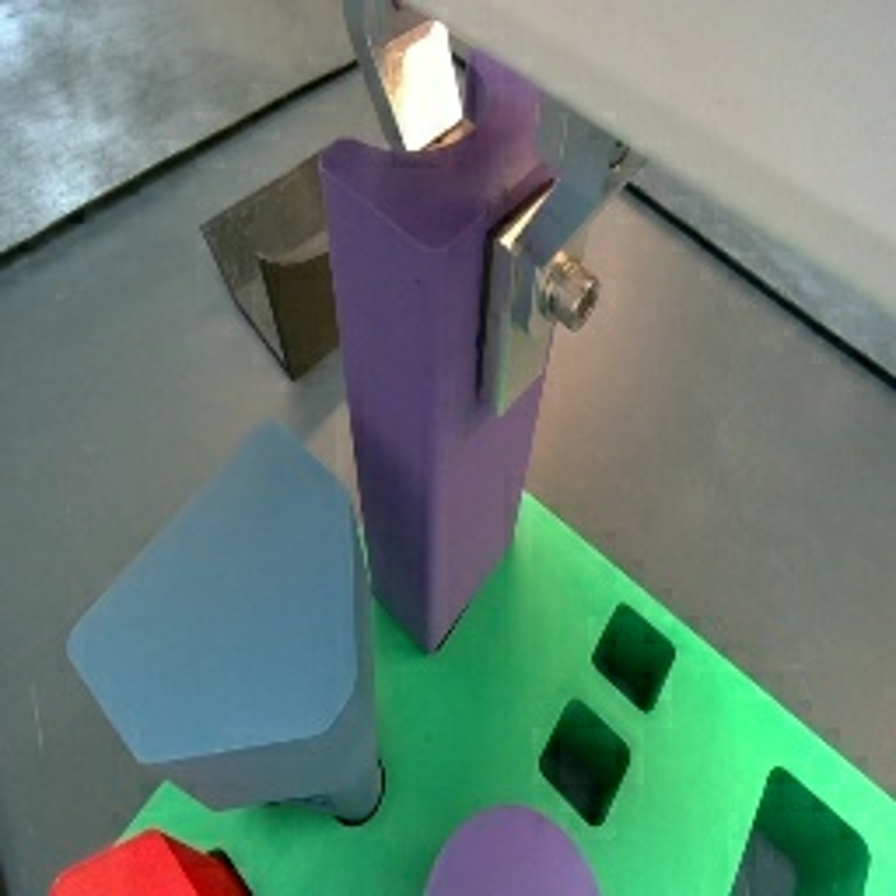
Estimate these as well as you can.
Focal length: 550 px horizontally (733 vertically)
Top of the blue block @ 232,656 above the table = 6.0 in
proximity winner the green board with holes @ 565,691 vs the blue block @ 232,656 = the blue block
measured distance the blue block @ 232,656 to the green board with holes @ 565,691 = 5.6 in
